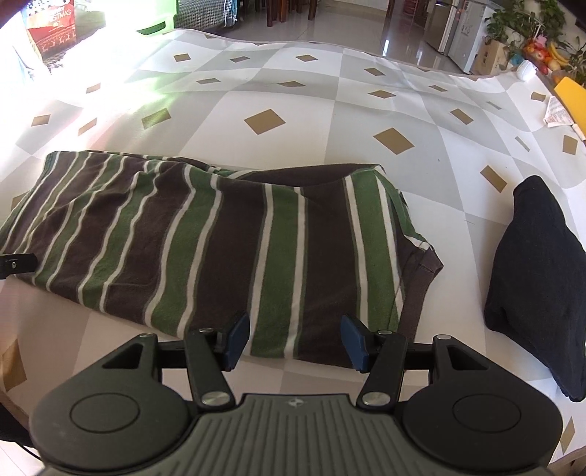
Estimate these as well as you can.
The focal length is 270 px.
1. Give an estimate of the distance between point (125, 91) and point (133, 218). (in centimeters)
Between point (125, 91) and point (133, 218), the distance is 45.9cm.
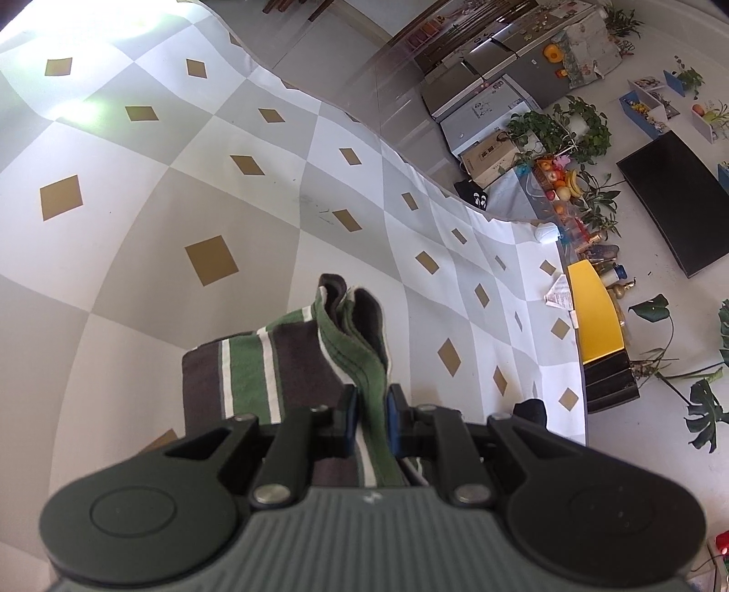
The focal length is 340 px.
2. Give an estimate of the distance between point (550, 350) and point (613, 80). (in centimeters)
Between point (550, 350) and point (613, 80), the distance is 261.0cm.
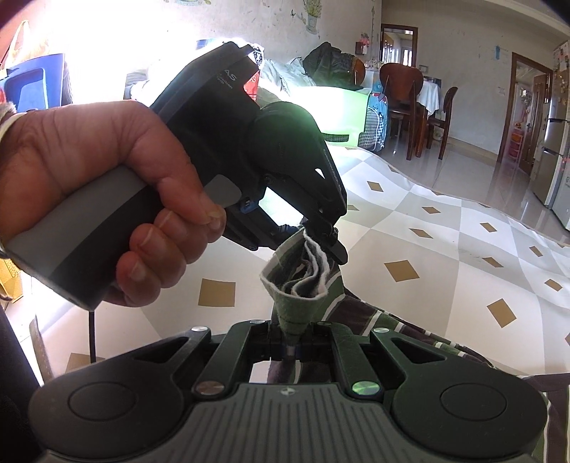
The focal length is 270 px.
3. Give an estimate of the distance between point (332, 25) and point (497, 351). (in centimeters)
Between point (332, 25) and point (497, 351), the distance is 278.0cm.
